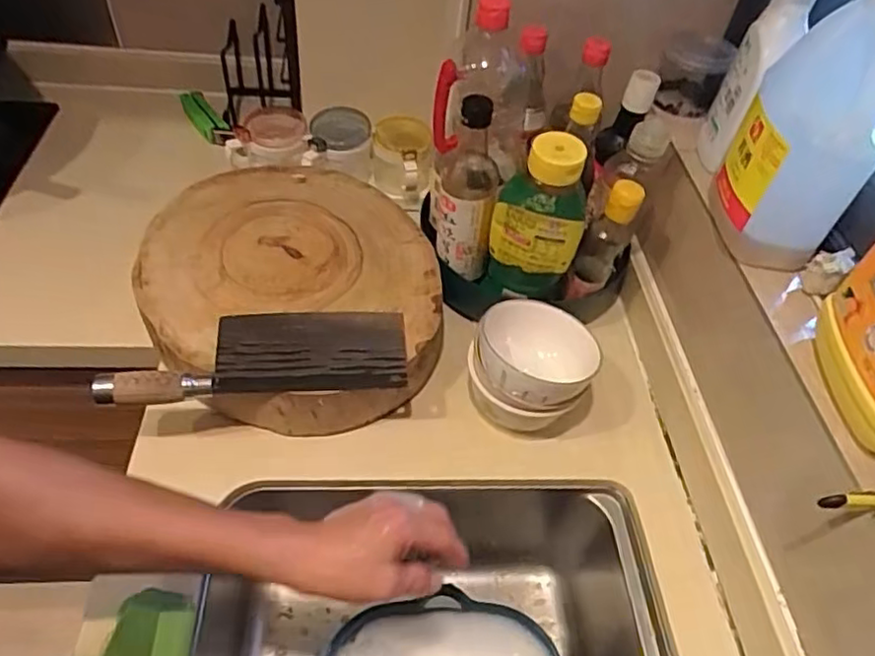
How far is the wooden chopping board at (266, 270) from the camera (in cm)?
72.6
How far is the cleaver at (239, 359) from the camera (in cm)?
61.4
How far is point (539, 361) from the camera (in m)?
0.617
